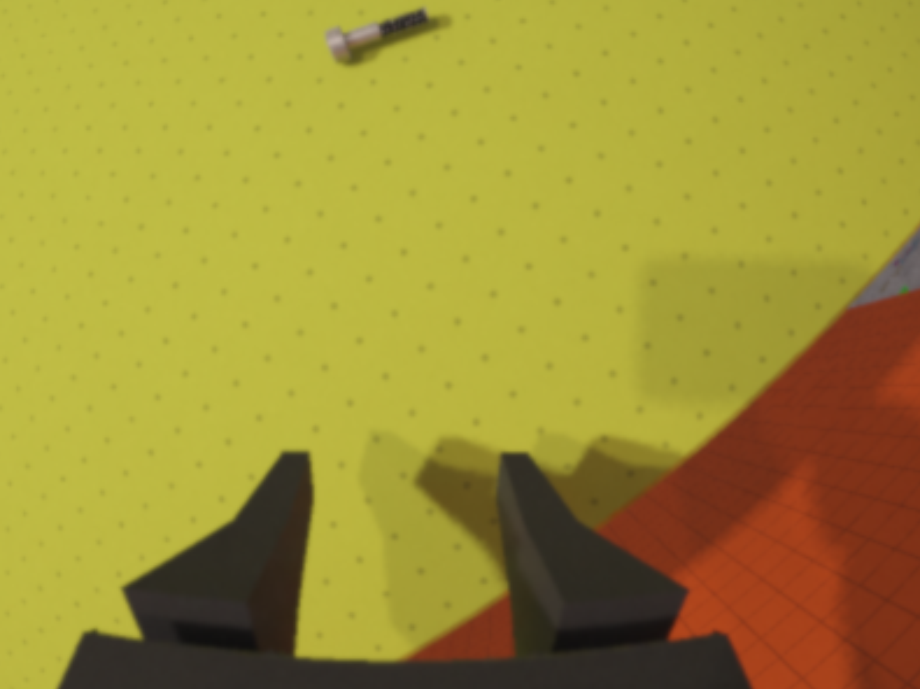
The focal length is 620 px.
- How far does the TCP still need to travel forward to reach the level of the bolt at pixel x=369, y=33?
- Looks like 8.0 centimeters.
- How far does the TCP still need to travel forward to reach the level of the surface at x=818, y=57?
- Looks like 6.7 centimeters.
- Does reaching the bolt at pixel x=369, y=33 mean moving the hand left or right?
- The answer is left.
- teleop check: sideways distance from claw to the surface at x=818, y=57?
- 13.5 centimeters right, more or less.
